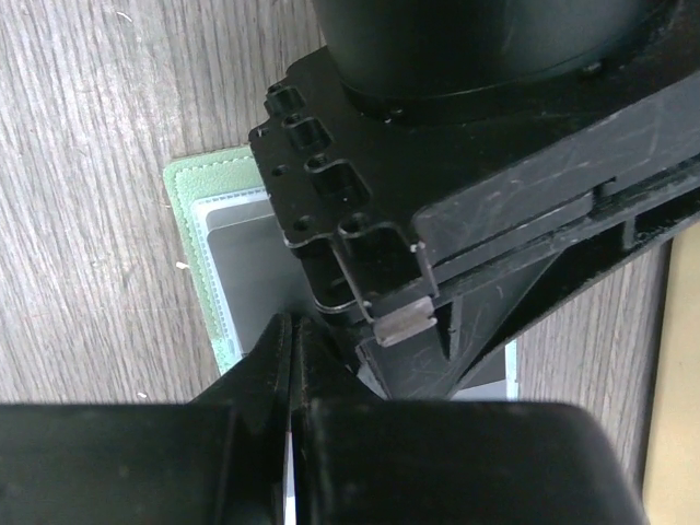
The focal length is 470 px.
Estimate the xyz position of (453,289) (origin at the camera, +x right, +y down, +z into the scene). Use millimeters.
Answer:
(17, 5, 82)

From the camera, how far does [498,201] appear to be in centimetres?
6.7

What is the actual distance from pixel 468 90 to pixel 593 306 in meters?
0.136

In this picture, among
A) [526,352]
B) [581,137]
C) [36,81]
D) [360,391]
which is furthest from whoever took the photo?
[526,352]

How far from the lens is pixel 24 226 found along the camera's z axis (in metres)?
0.127

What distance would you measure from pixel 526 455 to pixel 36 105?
0.458ft

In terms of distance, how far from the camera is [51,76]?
0.383ft

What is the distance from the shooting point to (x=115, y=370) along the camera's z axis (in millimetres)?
148

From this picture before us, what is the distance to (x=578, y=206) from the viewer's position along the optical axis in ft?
0.252

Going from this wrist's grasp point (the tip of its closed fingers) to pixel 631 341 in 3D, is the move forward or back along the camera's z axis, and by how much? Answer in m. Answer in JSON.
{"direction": "forward", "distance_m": 0.042}

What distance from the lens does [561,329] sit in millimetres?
181

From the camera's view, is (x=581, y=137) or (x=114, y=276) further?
(x=114, y=276)

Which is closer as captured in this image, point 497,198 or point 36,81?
point 497,198

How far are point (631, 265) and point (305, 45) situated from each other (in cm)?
13.6

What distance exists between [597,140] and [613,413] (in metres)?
0.173

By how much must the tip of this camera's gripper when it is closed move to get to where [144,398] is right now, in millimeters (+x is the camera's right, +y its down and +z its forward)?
(-51, 27, 6)

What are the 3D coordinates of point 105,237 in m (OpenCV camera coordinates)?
(-0.073, -0.007, 0.134)

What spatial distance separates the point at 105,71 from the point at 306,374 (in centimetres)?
9.6

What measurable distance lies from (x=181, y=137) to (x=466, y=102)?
3.44 inches

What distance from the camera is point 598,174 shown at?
69 mm

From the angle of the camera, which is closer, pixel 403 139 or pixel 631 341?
pixel 403 139

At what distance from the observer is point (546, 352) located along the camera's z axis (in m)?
0.183

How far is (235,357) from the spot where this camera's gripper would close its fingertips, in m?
0.022

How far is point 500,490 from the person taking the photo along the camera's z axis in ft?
0.102

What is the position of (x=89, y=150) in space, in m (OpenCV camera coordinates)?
(-0.073, -0.031, 0.125)

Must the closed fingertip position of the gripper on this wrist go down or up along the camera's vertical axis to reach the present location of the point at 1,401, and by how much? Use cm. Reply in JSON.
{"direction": "down", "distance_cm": 2.6}

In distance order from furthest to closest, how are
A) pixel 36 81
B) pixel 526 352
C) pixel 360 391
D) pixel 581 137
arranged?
pixel 526 352, pixel 36 81, pixel 360 391, pixel 581 137
